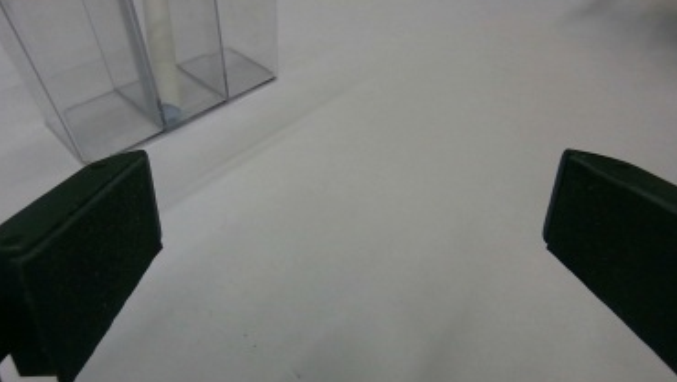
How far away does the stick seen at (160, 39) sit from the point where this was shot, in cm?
I'd say 18.0 cm.

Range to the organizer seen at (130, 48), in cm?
The depth is 17.2 cm.

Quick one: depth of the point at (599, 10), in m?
The camera is 0.376 m from the point at (599, 10).

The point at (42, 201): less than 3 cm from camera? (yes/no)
no

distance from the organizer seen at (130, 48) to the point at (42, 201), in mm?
Looks like 131 mm.

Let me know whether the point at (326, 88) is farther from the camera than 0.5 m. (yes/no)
no

